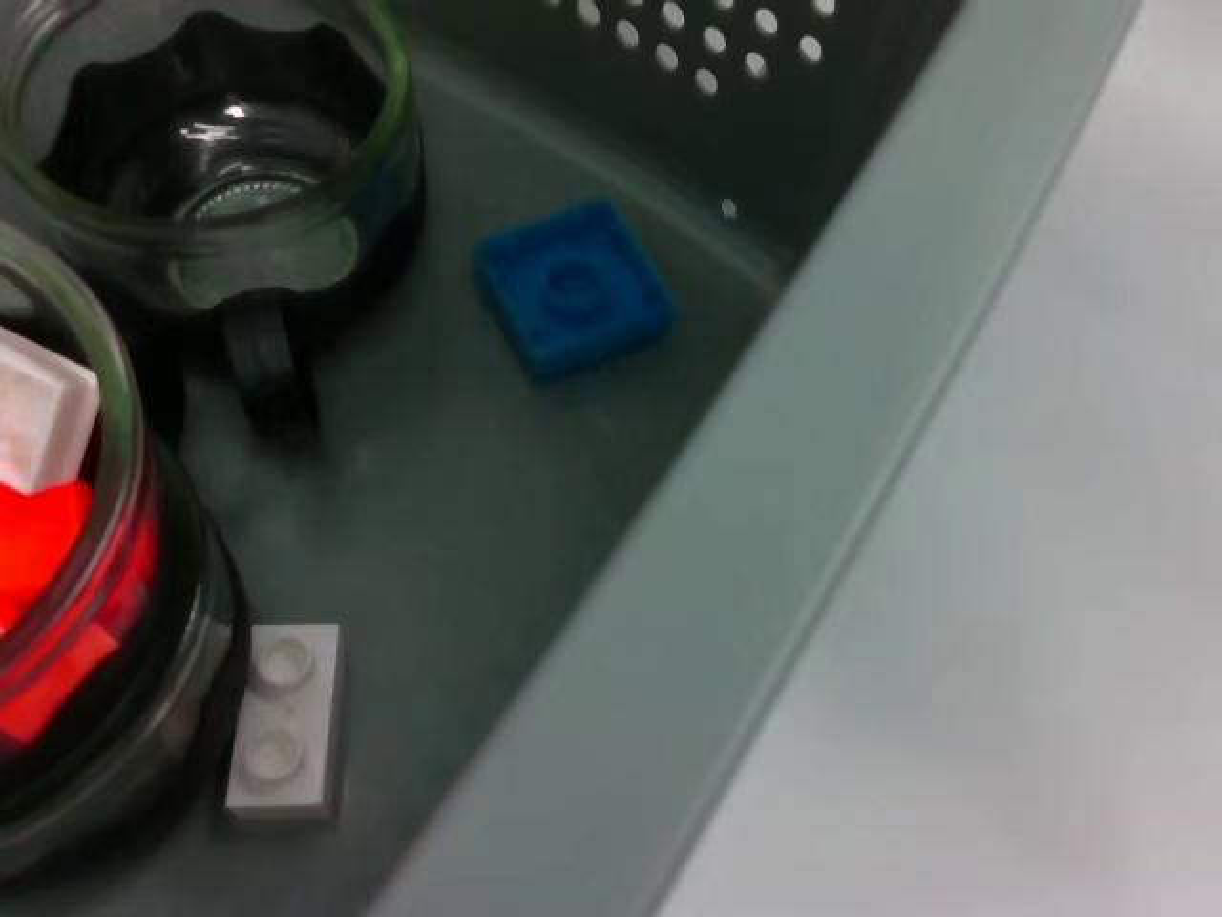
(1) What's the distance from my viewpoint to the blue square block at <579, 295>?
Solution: ~24.2 centimeters
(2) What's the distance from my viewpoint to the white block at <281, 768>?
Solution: ~19.3 centimeters
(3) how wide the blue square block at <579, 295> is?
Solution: ~3.3 centimeters
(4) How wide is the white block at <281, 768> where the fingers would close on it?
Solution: ~1.6 centimeters
